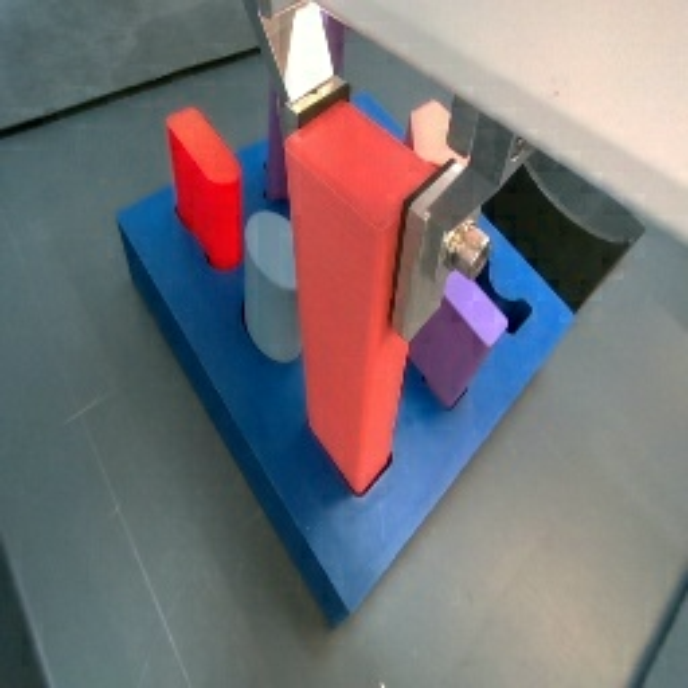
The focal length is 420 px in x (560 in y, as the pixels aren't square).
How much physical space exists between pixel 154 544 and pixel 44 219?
213 millimetres

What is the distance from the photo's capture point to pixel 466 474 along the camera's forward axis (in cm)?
29.1

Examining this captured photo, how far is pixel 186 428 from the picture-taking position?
0.268 meters

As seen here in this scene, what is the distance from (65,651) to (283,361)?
0.155 meters

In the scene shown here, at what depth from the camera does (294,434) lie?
22.6cm

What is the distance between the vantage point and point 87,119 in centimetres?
37.1

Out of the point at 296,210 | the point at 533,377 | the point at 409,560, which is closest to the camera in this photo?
the point at 296,210

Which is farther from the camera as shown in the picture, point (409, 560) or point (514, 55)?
point (409, 560)

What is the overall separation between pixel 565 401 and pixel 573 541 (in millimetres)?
86

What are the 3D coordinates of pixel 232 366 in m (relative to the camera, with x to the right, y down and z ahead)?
(-0.058, 0.008, 0.237)

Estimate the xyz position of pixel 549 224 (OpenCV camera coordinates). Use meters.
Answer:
(0.182, -0.078, 0.356)

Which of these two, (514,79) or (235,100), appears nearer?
(514,79)

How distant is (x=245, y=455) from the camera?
0.770ft

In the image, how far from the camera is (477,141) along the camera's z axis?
3.84 inches

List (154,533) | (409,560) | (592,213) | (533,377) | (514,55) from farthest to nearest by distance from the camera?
1. (592,213)
2. (533,377)
3. (409,560)
4. (154,533)
5. (514,55)

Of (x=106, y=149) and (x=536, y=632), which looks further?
(x=106, y=149)

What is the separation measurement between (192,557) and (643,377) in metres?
0.375

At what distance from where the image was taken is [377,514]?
215 millimetres

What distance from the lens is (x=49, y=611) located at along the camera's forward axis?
0.704 ft

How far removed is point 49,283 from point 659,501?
460mm

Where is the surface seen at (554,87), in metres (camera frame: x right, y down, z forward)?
(0.033, -0.030, 0.063)

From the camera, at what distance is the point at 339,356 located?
15.8 cm

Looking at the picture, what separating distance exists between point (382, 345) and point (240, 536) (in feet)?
0.496
